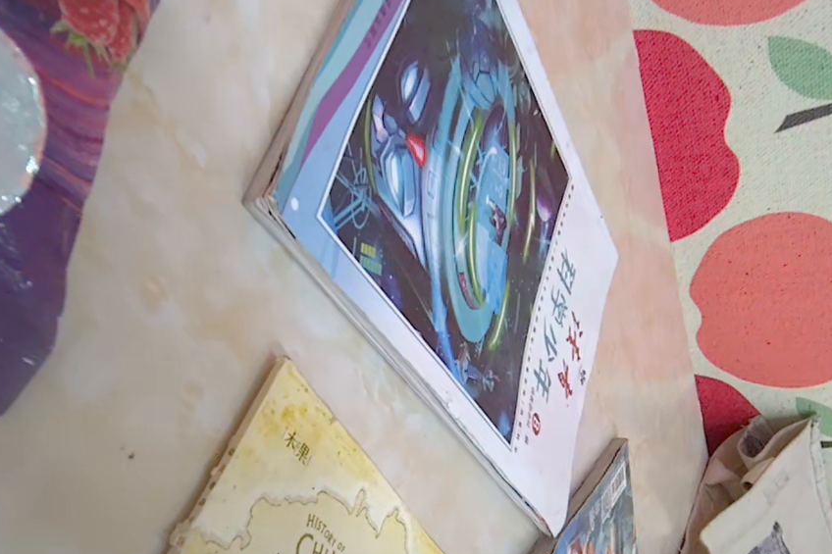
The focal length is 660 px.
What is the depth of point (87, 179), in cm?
13.9
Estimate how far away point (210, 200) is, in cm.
18.7
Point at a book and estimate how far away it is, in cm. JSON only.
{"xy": [418, 185], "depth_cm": 25.9}
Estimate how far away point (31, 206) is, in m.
0.13
